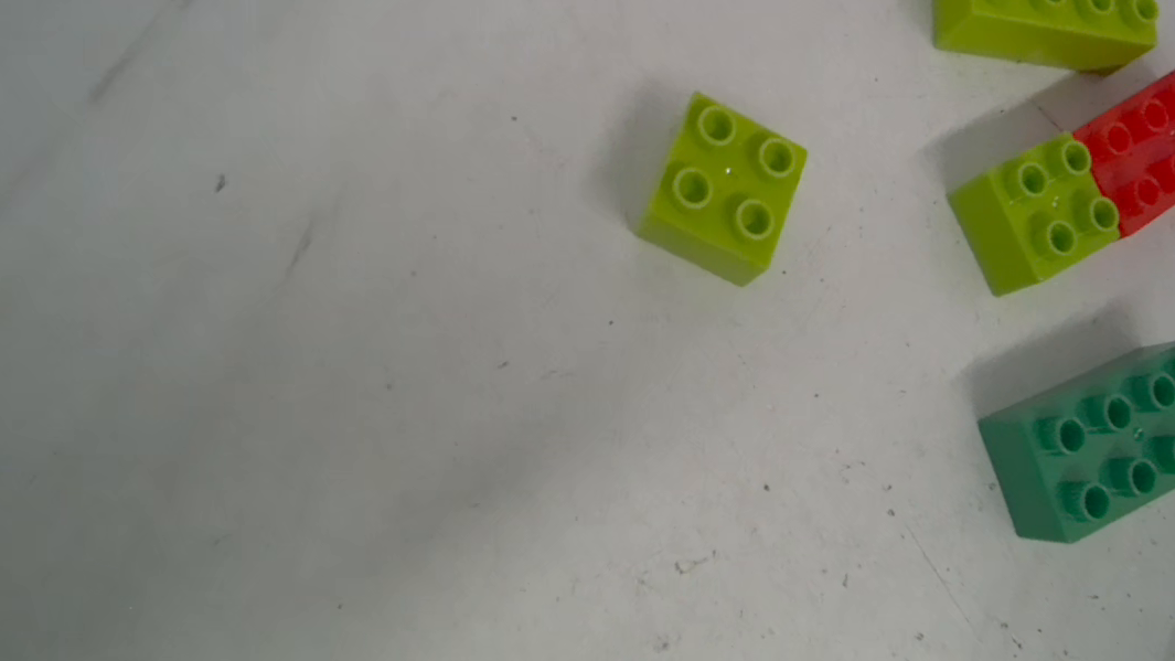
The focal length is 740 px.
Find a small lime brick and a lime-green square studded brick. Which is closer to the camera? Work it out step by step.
Small lime brick: at (1034, 210), depth ≈ 19.9 cm
Lime-green square studded brick: at (725, 196), depth ≈ 17.7 cm
Compare the depths: 17.7 < 19.9
Answer: lime-green square studded brick
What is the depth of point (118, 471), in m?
0.14
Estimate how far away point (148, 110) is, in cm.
15.7
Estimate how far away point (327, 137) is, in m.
0.17
